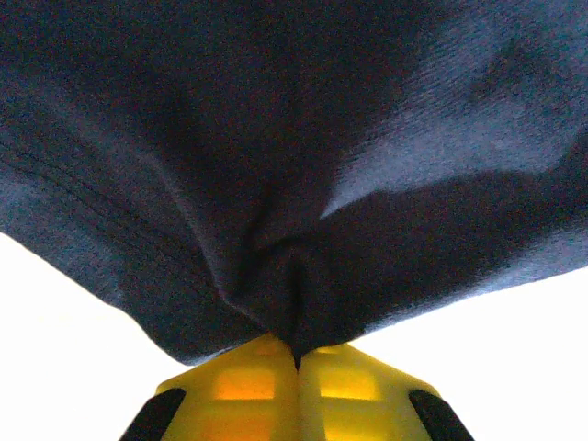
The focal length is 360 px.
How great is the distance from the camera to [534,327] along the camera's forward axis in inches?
3.67

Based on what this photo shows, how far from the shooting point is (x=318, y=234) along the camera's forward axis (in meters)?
0.087

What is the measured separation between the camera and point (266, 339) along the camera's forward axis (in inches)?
3.32

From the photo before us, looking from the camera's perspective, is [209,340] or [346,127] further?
[209,340]

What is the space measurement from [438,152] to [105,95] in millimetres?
71

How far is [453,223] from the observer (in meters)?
0.085

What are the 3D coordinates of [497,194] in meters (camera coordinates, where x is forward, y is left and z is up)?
(0.084, -0.048, 0.006)

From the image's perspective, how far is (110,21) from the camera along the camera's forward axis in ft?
0.228

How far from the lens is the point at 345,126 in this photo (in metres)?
0.074

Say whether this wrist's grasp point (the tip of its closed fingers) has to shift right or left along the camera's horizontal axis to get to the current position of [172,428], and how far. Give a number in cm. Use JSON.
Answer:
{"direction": "left", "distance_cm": 1.9}

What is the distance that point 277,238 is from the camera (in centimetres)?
8.6

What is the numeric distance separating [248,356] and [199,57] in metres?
0.062

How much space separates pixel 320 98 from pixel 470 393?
93 millimetres

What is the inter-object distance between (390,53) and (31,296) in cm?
10.2

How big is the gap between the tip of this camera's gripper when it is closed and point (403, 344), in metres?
0.029

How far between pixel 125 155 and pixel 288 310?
51 mm

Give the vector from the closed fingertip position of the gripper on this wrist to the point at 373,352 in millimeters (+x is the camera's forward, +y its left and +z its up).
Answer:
(5, -21, -3)

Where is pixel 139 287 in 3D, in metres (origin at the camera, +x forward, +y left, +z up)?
(0.091, 0.039, -0.017)

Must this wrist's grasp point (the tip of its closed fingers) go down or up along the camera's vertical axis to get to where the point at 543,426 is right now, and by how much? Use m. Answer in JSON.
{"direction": "down", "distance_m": 0.030}

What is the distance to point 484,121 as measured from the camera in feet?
0.245

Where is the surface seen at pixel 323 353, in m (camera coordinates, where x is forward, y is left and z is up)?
(0.078, -0.007, -0.029)

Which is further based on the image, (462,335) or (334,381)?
(462,335)

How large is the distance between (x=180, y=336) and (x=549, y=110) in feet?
0.332

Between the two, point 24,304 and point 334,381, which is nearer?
point 334,381

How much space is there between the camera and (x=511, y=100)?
73 millimetres
